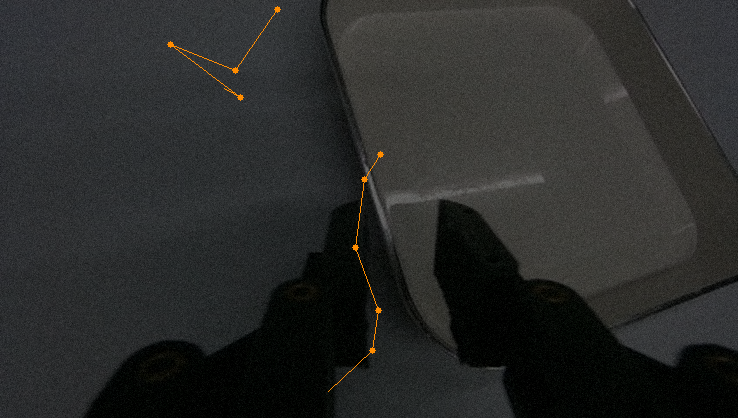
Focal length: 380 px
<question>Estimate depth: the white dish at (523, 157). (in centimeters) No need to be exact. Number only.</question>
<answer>17</answer>
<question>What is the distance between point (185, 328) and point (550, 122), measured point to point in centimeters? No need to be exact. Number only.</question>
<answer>17</answer>
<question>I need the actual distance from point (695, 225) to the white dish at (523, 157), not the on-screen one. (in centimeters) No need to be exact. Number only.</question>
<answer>9</answer>
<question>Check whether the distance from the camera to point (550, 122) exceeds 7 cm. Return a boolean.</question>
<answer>True</answer>
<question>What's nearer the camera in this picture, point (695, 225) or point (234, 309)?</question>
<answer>point (234, 309)</answer>
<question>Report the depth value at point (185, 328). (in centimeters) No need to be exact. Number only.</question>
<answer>12</answer>
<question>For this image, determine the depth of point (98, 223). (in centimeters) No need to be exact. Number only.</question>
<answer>12</answer>
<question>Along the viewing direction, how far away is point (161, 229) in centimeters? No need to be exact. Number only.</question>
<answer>13</answer>
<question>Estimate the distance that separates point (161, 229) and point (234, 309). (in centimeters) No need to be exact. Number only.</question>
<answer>4</answer>
